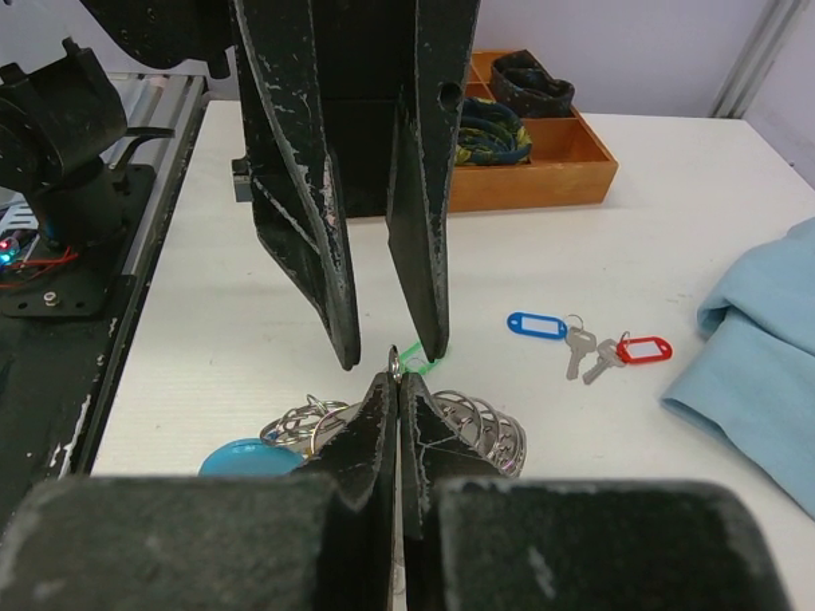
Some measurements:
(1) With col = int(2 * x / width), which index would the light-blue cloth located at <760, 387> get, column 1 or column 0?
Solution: column 1
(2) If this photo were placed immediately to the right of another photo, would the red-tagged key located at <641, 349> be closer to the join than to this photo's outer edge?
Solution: no
